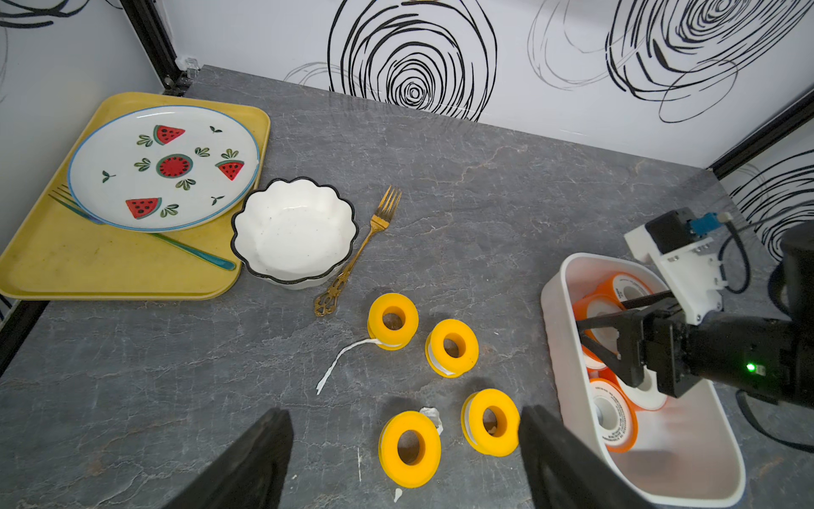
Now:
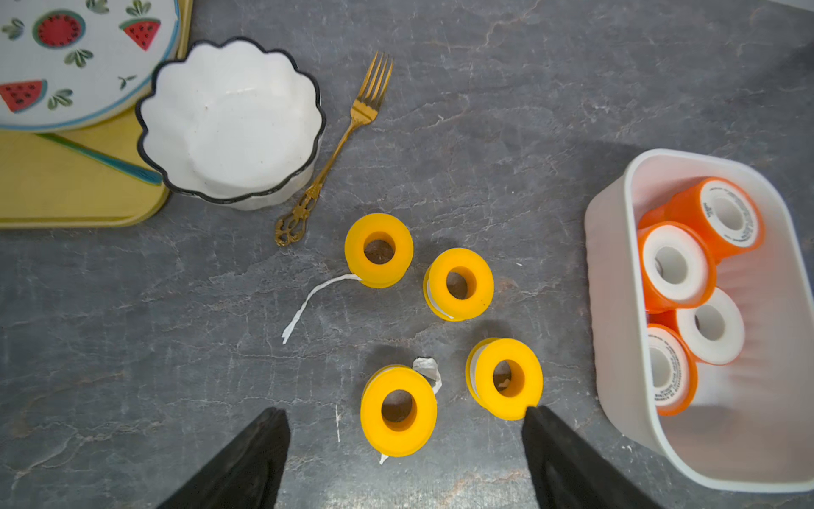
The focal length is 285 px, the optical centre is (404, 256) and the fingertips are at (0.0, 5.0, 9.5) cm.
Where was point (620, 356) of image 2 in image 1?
[575, 401]
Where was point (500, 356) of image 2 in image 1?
[487, 403]
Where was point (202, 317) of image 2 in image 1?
[254, 372]
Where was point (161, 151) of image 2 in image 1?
[244, 247]
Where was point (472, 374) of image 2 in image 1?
[466, 419]
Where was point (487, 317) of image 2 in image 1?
[475, 375]
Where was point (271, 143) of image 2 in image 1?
[315, 242]
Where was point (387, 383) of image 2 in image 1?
[401, 424]
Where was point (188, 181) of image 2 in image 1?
[259, 268]
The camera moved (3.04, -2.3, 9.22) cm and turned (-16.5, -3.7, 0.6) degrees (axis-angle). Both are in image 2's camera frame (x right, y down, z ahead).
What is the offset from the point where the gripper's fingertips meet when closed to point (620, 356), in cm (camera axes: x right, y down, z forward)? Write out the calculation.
Match in image 1: (575, 401)
Lens distortion: small, but non-square pixels can throw off triangulation
Estimated depth ≈ 23.1 cm
Right of the camera ≈ 17.5 cm
Down from the camera ≈ 7.5 cm
From the fingertips = (right, down, depth) − fingertips = (17.5, 7.5, 23.1) − (0.0, 5.0, 9.5) = (17.5, 2.5, 13.6) cm
Would the fingertips close on that exact spot? no
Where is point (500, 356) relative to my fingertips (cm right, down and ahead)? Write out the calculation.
Match in image 1: (487, 403)
Lens distortion: small, but non-square pixels can throw off triangulation
Estimated depth ≈ 23.4 cm
Right of the camera ≈ 7.9 cm
Down from the camera ≈ 7.7 cm
From the fingertips = (right, down, depth) − fingertips = (7.9, 7.7, 23.4) − (0.0, 5.0, 9.5) = (7.9, 2.7, 13.9) cm
Would the fingertips close on that exact spot? no
